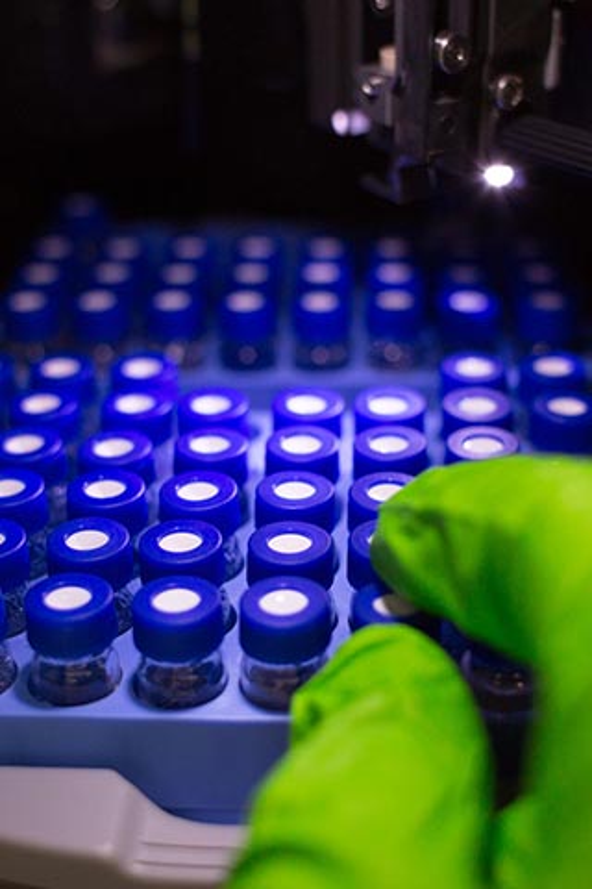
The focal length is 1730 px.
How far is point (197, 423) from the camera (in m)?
0.270
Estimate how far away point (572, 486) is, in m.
0.185
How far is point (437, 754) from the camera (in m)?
0.182
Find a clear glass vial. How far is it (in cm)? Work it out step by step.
Pixel: (71, 639)
Edge pixels: (69, 575), (74, 704)
Size in the image = √((74 − 69)² + (704 − 575)²) = 129 px
True size ≈ 1.6 cm
Depth = focal length × true size / size in the image = 1730 × 1.6 / 129 = 21.5 cm
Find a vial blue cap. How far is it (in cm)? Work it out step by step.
Pixel: (285, 621)
Edge pixels: (239, 626), (332, 613)
Size in the image = √((332 − 239)² + (626 − 613)²) = 94 px
True size ≈ 1.2 cm
Depth = focal length × true size / size in the image = 1730 × 1.2 / 94 = 22.1 cm
